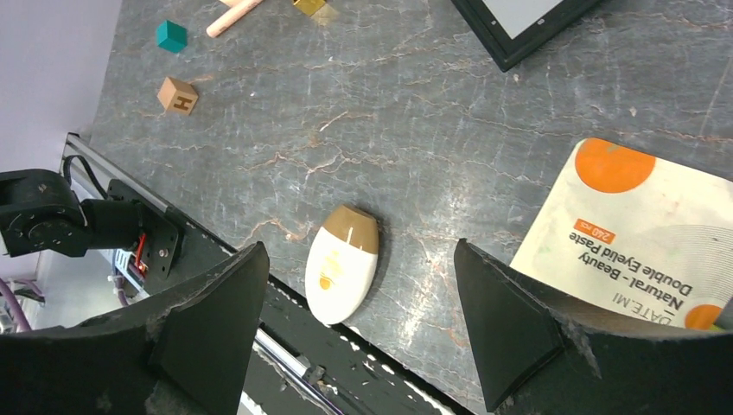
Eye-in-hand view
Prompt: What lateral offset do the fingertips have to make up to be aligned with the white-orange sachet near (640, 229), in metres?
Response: Right by 0.157 m

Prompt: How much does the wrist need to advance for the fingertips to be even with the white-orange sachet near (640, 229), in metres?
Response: 0.041 m

